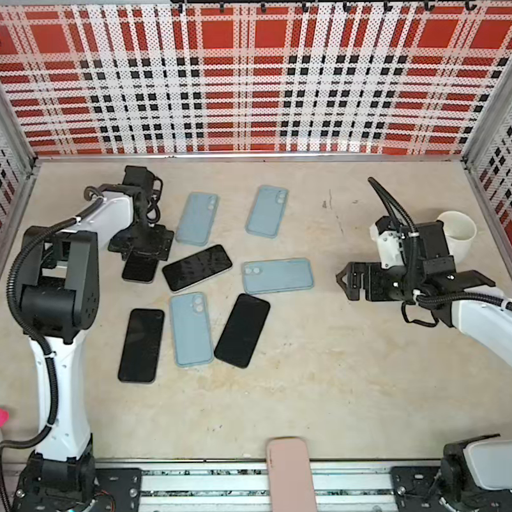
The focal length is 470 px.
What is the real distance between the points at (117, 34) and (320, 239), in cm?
63.6
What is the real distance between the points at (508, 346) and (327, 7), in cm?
72.0
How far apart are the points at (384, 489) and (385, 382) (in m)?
0.17
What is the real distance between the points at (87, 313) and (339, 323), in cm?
54.5
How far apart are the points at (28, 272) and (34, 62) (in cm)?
64.3
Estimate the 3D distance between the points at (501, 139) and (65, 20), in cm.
104.7
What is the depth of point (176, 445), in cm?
79.6
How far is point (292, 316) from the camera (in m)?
0.96
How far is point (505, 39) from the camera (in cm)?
101.1
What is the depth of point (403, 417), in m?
0.83
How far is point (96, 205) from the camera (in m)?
0.70
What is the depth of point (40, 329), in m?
0.61
